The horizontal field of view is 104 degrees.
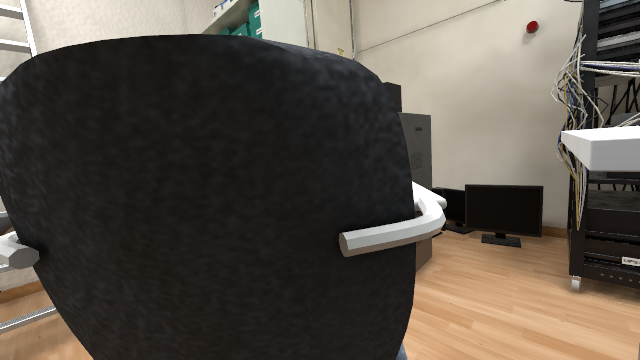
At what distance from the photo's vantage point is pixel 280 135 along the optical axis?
0.677ft

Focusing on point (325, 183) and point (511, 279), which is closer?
point (325, 183)

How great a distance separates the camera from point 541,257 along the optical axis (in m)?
1.484

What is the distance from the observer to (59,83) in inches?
7.84

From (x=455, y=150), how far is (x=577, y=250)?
112.2cm

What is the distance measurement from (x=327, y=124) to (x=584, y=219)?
1452mm

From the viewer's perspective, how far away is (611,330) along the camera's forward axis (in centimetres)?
92.3

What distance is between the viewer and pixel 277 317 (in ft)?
0.860

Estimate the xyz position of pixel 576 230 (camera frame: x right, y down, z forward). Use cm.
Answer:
(113.0, 22.2, 111.1)

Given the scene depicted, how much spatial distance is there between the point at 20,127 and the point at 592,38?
1630mm

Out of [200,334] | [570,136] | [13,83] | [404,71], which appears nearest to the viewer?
[13,83]

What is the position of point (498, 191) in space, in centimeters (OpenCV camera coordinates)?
(118.6, 7.6, 167.7)

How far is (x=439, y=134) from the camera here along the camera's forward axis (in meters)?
2.158

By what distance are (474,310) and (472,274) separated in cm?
32.5

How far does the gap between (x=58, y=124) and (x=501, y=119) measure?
2292mm

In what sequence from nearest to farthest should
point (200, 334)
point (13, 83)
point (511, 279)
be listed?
point (13, 83), point (200, 334), point (511, 279)

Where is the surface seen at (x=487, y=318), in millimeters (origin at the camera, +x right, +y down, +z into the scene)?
(686, 567, 1033)

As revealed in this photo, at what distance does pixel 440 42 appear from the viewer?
80.57 inches

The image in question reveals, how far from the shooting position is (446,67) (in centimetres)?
204.4

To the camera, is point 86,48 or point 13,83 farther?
point 13,83

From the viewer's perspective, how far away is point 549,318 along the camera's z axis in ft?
3.299

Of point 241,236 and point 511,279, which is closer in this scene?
point 241,236
